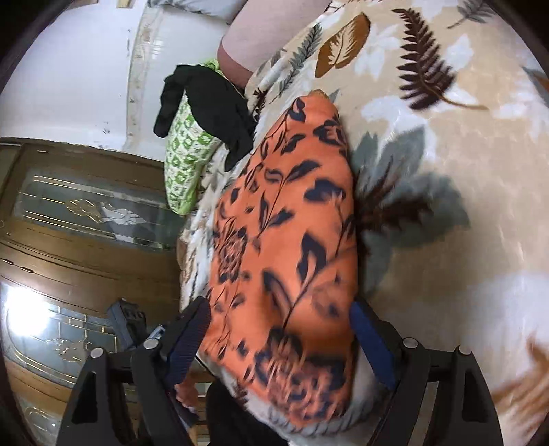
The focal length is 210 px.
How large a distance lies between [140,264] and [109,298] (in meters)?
0.277

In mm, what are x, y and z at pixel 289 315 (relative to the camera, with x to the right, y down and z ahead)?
(7, 47, 128)

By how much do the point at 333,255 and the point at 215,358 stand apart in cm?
19.9

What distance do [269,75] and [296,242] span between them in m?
0.435

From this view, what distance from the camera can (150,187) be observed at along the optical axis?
110.4 cm

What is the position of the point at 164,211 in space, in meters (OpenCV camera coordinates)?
(-0.700, -0.184, 1.153)

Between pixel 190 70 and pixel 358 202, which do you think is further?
pixel 190 70

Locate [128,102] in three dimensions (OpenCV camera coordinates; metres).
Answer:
(-0.799, -0.741, 0.721)

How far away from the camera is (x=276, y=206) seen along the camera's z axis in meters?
0.169

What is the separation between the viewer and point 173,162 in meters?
0.584

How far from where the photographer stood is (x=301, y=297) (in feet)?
0.411

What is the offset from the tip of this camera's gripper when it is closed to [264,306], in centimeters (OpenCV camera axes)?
(-1.2, 1.2, 2.3)

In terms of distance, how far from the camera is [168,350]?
0.066 metres

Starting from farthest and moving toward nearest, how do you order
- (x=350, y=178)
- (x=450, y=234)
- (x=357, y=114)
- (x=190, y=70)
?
(x=190, y=70)
(x=357, y=114)
(x=350, y=178)
(x=450, y=234)

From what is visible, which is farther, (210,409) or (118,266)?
(118,266)

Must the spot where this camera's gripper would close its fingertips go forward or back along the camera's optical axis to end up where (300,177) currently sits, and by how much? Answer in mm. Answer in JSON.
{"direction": "forward", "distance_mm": 24}

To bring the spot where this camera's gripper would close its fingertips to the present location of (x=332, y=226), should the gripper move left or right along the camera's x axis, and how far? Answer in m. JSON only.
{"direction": "right", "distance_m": 0.034}

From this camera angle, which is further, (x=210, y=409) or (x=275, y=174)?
(x=210, y=409)

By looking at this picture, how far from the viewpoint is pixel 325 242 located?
0.130 m

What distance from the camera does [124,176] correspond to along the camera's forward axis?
99.9cm

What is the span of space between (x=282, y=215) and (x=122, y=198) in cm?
127.2

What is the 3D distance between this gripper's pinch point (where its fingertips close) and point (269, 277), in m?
0.026

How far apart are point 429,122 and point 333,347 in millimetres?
174

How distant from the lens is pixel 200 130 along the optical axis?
48.7 centimetres

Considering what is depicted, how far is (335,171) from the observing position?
145 mm

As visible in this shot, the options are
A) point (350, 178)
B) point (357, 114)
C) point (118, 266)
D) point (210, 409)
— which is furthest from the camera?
point (118, 266)

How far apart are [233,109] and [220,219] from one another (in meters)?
0.333
